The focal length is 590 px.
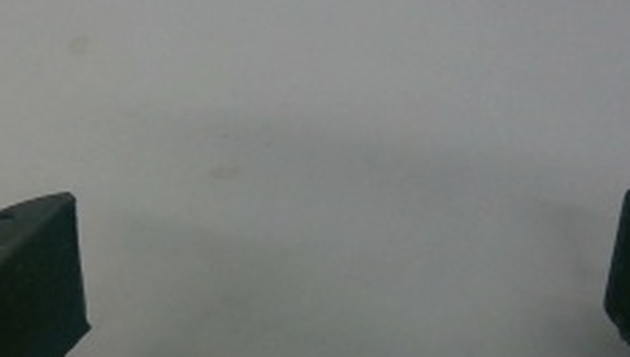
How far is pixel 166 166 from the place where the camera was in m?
0.135

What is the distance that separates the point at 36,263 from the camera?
7.6cm

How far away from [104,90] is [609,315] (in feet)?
0.406

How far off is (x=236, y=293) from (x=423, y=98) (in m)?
0.063

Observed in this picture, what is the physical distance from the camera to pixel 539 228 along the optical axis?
12.3 centimetres

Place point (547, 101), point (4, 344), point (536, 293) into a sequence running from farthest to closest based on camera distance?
point (547, 101)
point (536, 293)
point (4, 344)

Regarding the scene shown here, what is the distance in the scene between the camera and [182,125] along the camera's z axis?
0.140 metres

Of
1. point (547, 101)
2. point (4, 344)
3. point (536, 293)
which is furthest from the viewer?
point (547, 101)

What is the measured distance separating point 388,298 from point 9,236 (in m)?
0.071

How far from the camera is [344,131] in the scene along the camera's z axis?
0.450ft

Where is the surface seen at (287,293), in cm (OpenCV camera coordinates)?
(-0.6, 2.3, 11.9)

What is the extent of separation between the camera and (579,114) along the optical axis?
0.447 feet

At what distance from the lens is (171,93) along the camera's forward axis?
14.6cm

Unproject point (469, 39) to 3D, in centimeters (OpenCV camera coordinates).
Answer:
(3.8, -3.5, 14.9)

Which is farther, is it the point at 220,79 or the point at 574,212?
the point at 220,79

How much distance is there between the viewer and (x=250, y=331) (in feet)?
0.378

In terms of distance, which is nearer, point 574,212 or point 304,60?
point 574,212

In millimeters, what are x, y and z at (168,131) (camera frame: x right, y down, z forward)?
(-35, -11, 140)

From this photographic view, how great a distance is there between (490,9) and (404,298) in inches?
3.22

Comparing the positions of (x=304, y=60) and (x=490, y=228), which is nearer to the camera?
(x=490, y=228)

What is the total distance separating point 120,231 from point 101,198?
1.0 centimetres

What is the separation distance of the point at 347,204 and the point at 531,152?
1.67 inches

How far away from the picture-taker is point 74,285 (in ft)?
0.283
